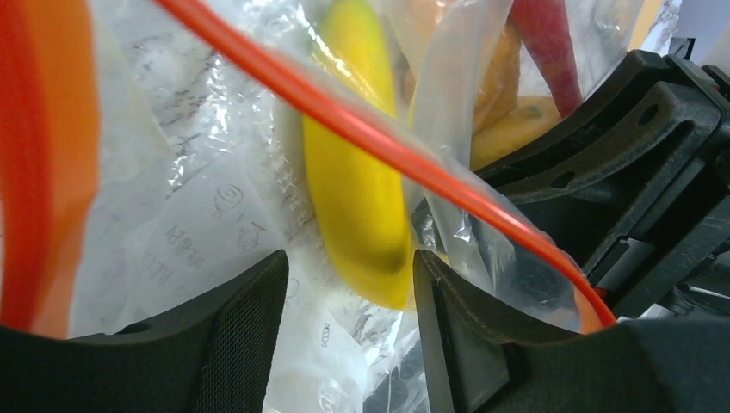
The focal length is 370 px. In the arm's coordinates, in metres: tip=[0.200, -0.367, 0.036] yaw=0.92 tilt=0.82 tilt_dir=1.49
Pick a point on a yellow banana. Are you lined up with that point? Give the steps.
Yellow banana: at (355, 189)
Going straight down, the gripper lands at: (348, 256)
Offset right in the picture ≈ 0.001 m
Offset up in the picture ≈ 0.030 m
Picture right, in the arm's axes = (cos(yaw), sin(yaw)) = (cos(0.92), sin(0.92)) = (0.606, 0.796)
Picture up, in the arm's axes = (-sin(yaw), cos(yaw)) = (-0.796, 0.606)
Move = offset right × picture right + offset up × picture up = 0.001 × (0.606, 0.796) + 0.030 × (-0.796, 0.606) = (-0.023, 0.019) m
Target = tip + move = (0.200, -0.367) + (-0.023, 0.019) = (0.177, -0.348) m
Length of the move = √((-0.023)² + 0.019²) = 0.030 m
Lined up (within 0.02 m)? 0.030 ≥ 0.02, so no
